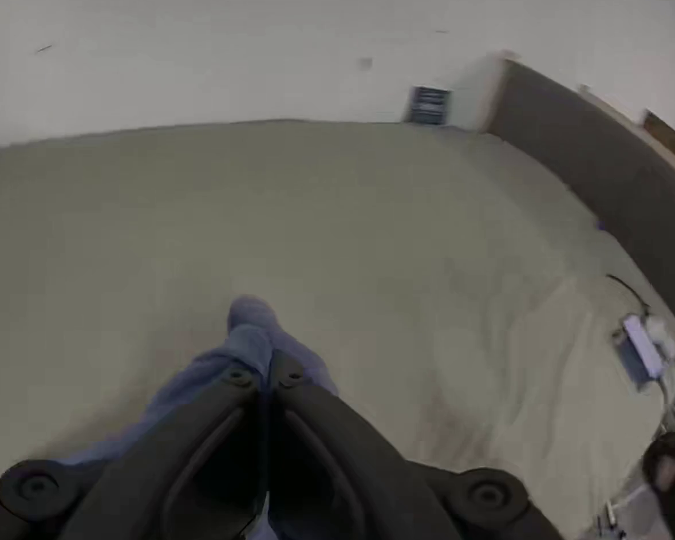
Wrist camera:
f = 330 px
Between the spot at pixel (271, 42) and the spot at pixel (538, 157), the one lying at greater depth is the spot at pixel (538, 157).
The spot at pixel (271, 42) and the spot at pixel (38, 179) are 736 millimeters apart.
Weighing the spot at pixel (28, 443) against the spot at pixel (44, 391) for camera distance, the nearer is the spot at pixel (28, 443).
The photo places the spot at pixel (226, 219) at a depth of 547 millimeters.
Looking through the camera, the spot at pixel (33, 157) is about 558 millimeters away.
